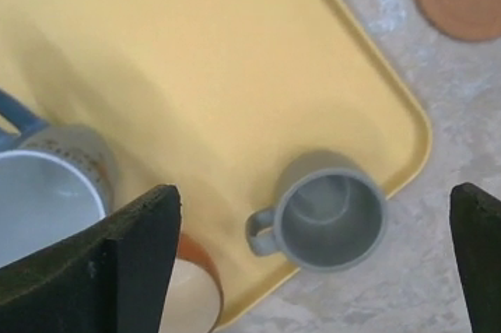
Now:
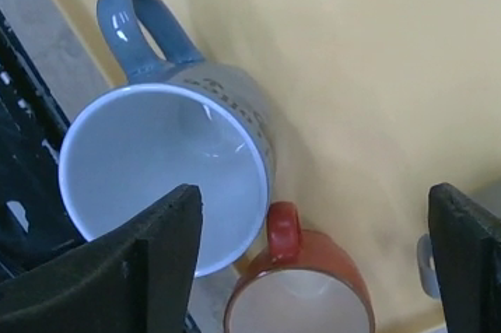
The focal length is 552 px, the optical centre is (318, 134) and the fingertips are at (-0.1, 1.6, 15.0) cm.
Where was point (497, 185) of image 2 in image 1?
[293, 163]
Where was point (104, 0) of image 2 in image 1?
out of view
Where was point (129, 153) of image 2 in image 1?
[2, 205]
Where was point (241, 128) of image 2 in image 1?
[74, 168]
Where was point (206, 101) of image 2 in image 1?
[45, 156]
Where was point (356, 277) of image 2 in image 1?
[204, 257]
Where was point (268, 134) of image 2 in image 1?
[100, 167]
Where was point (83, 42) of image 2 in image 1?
out of view
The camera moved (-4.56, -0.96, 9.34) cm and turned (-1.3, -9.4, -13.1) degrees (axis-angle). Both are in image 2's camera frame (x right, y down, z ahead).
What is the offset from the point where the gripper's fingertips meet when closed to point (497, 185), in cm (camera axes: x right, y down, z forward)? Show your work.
In image 1: (293, 163)
Lens distortion: small
Without the rotation = (293, 163) rotated by (1.3, 9.4, 13.1) degrees = (379, 155)
Disparity in x = 379 - 497 = -118 px
Pixels from centre = 379 - 318 = 61 px
Depth = (focal length · move right - pixels from centre · move ahead) / disparity = (552 · (-4.56) - 61 · 9.34) / (-118) = (-2517.12 - 569.74) / (-118) = -3086.86 / (-118) = 26.2 cm
Right of the camera = (x - centre x) · depth / focal length = (497 - 318) · 26.2 / 552 = 8.5 cm
Down from the camera = (y - centre y) · depth / focal length = (185 - 134) · 26.2 / 552 = 2.4 cm
From the fingertips = (right, down, depth) - fingertips = (8.5, 2.4, 26.2) - (-0.1, 1.6, 15.0) = (8.6, 0.8, 11.2) cm
Would the fingertips close on that exact spot? no
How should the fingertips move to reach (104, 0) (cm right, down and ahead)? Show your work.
In image 1: out of view, so can't triangulate
Depth by eye ≈ 18.2 cm
Right of the camera = (x - centre x) · depth / focal length = (104 - 318) · 18.2 / 552 = -7.1 cm
Down from the camera = (y - centre y) · depth / focal length = (0 - 134) · 18.2 / 552 = -4.4 cm
From the fingertips = (right, down, depth) - fingertips = (-7.1, -4.4, 18.2) - (-0.1, 1.6, 15.0) = (-7.0, -6.0, 3.2) cm
Would the fingertips close on that exact spot? no
